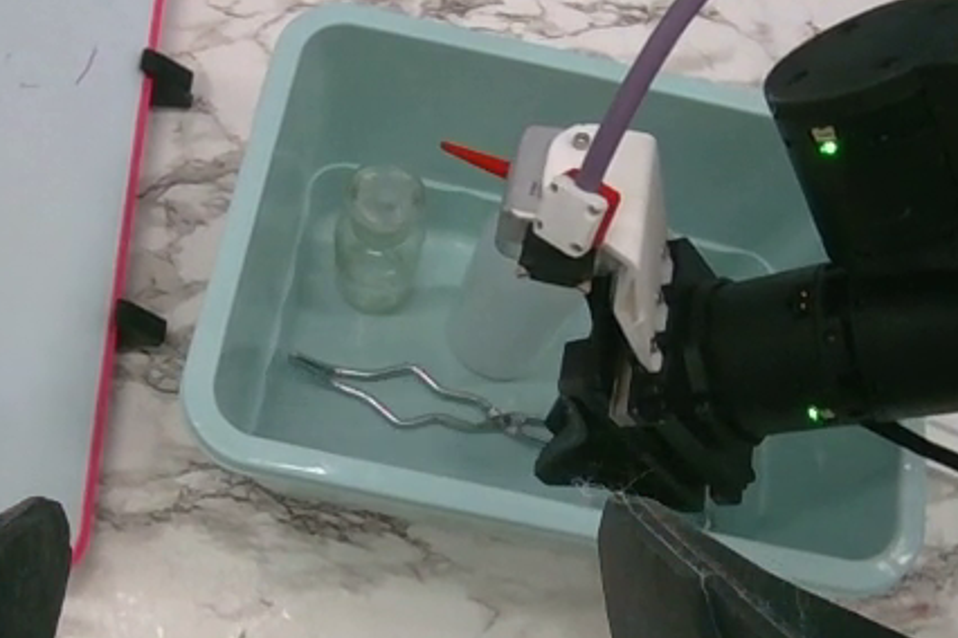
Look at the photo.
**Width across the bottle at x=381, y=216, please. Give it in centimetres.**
About 4.5 cm

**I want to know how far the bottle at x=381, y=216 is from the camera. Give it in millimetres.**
About 460 mm

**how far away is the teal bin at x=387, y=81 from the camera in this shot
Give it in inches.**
About 17.7 in

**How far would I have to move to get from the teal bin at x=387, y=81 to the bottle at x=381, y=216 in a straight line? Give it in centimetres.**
About 6.2 cm

